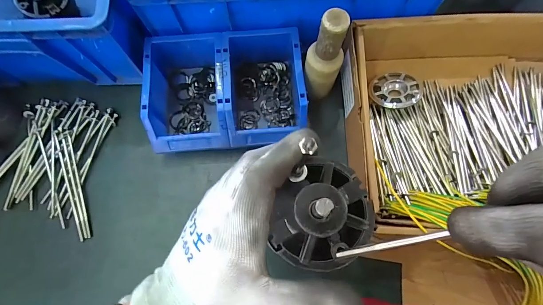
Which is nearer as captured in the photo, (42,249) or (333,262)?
(333,262)

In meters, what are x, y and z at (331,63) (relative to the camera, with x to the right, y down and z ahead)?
(0.076, -0.113, 0.378)

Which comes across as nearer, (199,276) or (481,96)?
(199,276)

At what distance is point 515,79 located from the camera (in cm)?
43.8

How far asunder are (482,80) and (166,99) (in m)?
0.468

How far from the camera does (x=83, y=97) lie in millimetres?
466

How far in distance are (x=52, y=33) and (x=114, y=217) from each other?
0.808 feet

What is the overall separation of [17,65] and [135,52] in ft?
0.596

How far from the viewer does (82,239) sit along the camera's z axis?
40.8cm

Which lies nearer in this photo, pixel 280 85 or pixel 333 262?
pixel 333 262

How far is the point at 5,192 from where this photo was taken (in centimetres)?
41.7

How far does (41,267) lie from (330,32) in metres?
0.482

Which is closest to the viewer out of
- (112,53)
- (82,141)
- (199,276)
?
(199,276)

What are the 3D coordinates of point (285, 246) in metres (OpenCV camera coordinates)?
(0.009, 0.060, 0.190)

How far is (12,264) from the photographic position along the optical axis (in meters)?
0.420

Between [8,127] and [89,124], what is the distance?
0.481 feet

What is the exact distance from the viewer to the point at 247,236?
0.172 metres

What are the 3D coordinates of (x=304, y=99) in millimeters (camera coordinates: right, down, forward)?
(43, -69, 389)

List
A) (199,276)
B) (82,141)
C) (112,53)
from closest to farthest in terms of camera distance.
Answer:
(199,276) < (112,53) < (82,141)

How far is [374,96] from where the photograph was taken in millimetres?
431

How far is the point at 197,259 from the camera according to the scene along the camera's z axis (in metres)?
0.175

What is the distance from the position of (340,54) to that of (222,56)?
15.5cm

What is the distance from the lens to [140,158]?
0.455 meters
